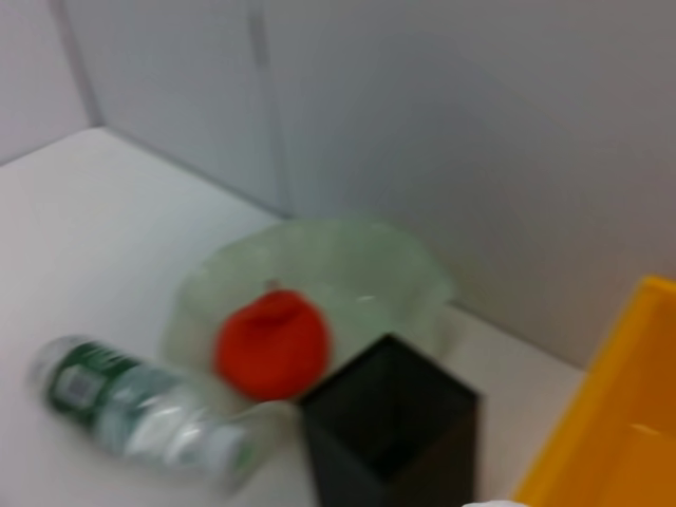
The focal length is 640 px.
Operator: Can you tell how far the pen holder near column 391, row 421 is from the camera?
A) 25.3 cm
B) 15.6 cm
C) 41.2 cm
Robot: C
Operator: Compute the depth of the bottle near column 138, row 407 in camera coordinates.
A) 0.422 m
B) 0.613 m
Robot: A
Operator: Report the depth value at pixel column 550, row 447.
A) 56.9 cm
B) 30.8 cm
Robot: B
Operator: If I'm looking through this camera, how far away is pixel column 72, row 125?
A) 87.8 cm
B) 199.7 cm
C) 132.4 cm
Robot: A
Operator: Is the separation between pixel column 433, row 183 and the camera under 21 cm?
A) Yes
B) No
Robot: B
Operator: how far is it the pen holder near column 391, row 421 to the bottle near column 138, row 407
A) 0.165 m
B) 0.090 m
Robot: A
